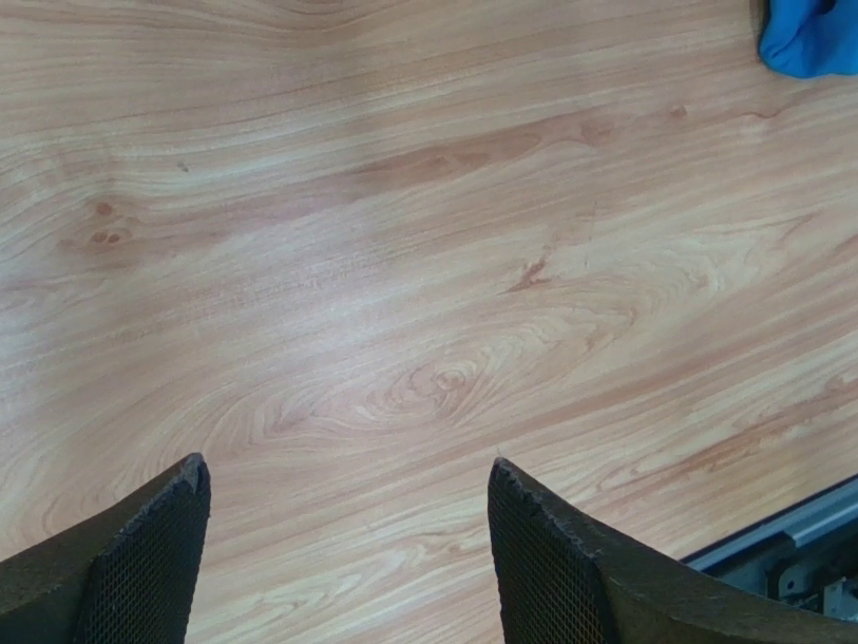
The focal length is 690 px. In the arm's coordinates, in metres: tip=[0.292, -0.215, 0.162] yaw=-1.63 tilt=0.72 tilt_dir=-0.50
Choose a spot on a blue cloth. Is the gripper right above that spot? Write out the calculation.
Blue cloth: pixel (825, 38)
Going straight down, the gripper lands at: (222, 351)
Offset right in the image ≈ 0.291 m
Offset up in the image ≈ 0.143 m
Image right, in the arm's axes = (cos(yaw), sin(yaw)) = (cos(-1.63), sin(-1.63)) = (-0.059, -0.998)
Image up, in the arm's axes = (-sin(yaw), cos(yaw)) = (0.998, -0.059)
Move = offset right × image right + offset up × image up = 0.291 × (-0.059, -0.998) + 0.143 × (0.998, -0.059) = (0.126, -0.299) m
New position = tip + move = (0.292, -0.215) + (0.126, -0.299) = (0.418, -0.514) m
Distance to move = √(0.126² + (-0.299)²) = 0.324 m
Lined up (within 0.02 m)? 0.324 ≥ 0.02, so no
